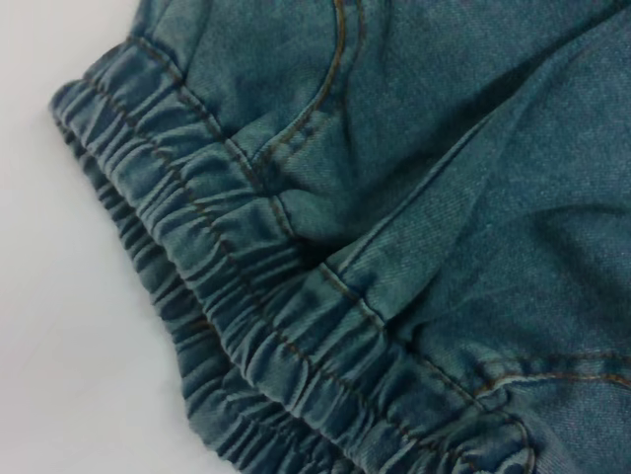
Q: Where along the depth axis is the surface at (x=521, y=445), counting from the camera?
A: About 20.5 centimetres
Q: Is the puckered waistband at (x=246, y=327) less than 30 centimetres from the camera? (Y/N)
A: Y
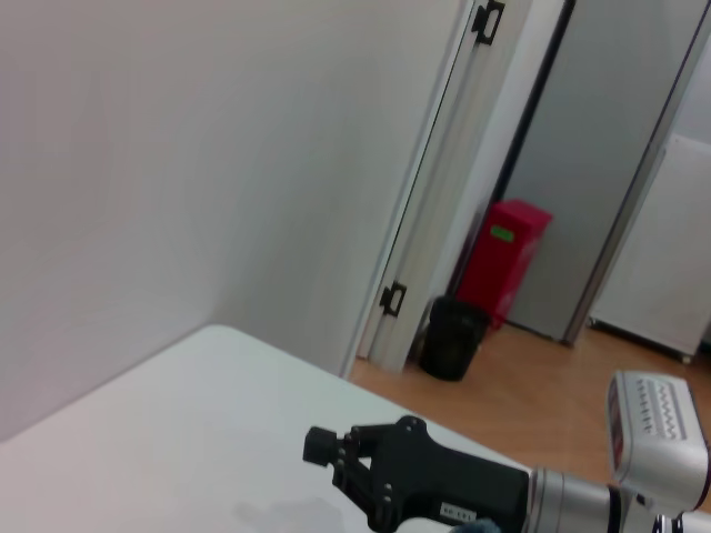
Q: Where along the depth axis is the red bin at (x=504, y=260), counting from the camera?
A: About 269.3 centimetres
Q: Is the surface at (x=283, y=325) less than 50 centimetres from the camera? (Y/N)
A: N
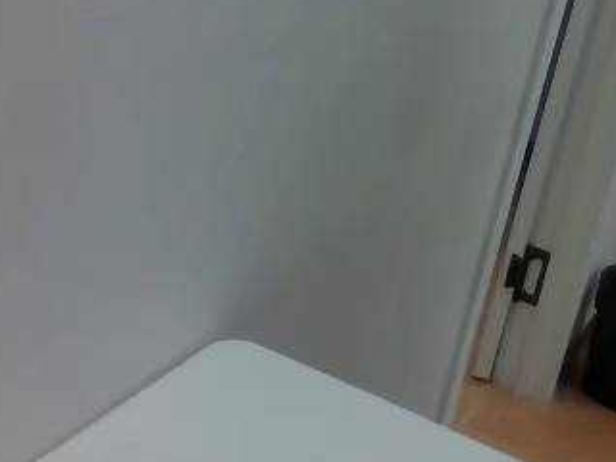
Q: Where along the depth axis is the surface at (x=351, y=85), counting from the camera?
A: About 90.2 centimetres
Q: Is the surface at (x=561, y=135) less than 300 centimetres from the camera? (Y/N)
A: Y
